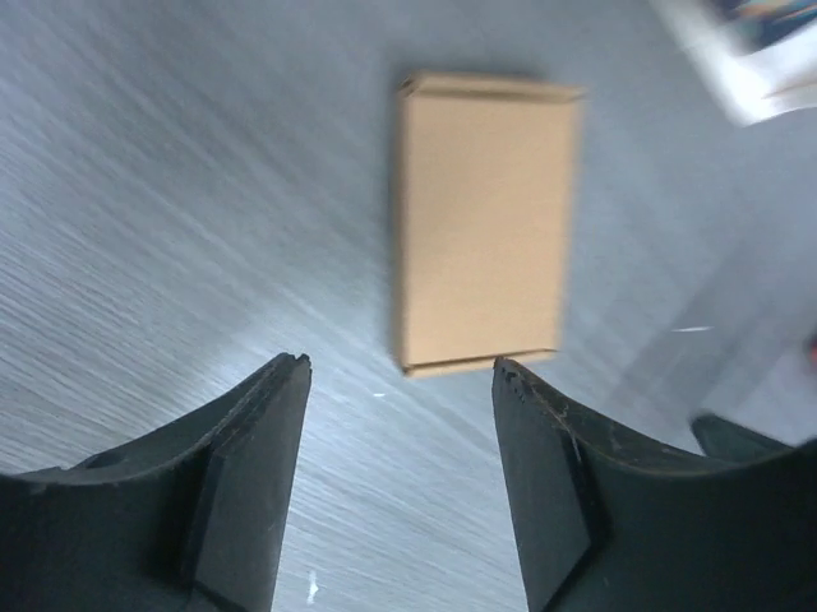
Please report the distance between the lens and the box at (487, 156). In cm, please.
22.3cm.

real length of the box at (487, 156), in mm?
135mm.

